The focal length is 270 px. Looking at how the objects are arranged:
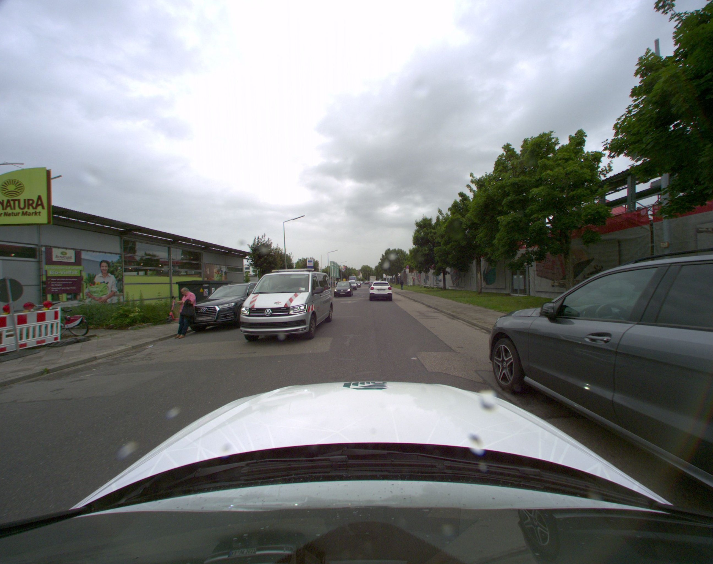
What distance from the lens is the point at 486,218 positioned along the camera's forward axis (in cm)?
1412

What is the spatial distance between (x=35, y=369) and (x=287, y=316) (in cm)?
530

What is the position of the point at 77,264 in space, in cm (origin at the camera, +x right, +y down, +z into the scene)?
(-1378, -78, 1294)

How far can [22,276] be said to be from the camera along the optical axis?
35.8 feet

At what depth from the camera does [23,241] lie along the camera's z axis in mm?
10993

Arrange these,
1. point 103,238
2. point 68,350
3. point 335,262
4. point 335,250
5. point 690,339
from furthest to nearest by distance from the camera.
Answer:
1. point 335,262
2. point 335,250
3. point 103,238
4. point 68,350
5. point 690,339

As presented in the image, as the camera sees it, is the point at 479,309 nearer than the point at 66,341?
No

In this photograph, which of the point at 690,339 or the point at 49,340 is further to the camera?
the point at 49,340

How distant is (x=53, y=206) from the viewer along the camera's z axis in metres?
8.39

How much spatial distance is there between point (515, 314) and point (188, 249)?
23.6 metres

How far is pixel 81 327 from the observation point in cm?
875

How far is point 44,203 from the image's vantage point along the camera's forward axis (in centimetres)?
819

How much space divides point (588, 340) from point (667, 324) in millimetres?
569

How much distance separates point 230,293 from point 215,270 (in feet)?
48.7

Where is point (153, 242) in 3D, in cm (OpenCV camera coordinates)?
(-1372, -247, 1763)

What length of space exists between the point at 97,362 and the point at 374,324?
7376 millimetres

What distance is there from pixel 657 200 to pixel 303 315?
29.4 feet

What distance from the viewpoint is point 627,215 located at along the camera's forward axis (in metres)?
11.4

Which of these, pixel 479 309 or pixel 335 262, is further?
pixel 335 262

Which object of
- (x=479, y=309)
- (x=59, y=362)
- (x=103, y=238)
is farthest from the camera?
(x=103, y=238)

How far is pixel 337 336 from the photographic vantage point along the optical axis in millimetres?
7423

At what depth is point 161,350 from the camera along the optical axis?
22.7ft

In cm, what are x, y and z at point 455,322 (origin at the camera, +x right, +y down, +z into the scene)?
(360, 159, 1020)
